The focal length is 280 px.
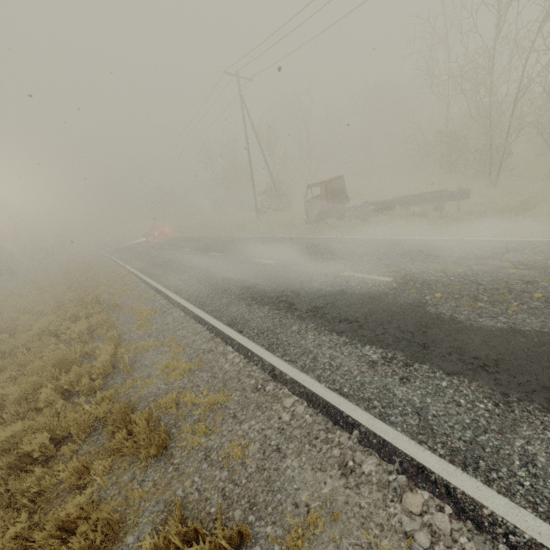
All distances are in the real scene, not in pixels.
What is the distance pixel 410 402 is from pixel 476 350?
4.59 feet

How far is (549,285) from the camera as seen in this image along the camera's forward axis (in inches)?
197

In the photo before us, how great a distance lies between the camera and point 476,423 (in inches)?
122

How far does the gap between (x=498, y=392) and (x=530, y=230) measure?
7.20m

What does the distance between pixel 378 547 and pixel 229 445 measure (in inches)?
80.3

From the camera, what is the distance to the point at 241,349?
5957mm

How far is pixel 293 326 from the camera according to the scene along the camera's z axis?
19.8 ft

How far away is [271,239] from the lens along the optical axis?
15.6m

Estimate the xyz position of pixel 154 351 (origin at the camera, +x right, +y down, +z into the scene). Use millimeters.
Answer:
(-3106, 1979, 7074)

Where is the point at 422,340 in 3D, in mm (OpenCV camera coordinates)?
(2428, 1083, 4531)

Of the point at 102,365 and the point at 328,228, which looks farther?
the point at 328,228

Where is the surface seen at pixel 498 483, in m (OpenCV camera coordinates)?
(2.09, 1.95, 2.57)

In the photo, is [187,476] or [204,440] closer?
[187,476]

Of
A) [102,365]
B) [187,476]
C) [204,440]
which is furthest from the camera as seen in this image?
[102,365]

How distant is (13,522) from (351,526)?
417cm

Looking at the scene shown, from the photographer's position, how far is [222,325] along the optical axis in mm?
7145

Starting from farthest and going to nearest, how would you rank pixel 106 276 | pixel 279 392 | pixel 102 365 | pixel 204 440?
pixel 106 276 > pixel 102 365 > pixel 279 392 > pixel 204 440

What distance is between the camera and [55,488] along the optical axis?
13.3ft

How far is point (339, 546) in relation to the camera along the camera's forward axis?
257 cm

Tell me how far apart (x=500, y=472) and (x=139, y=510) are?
158 inches

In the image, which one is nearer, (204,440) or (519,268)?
(204,440)
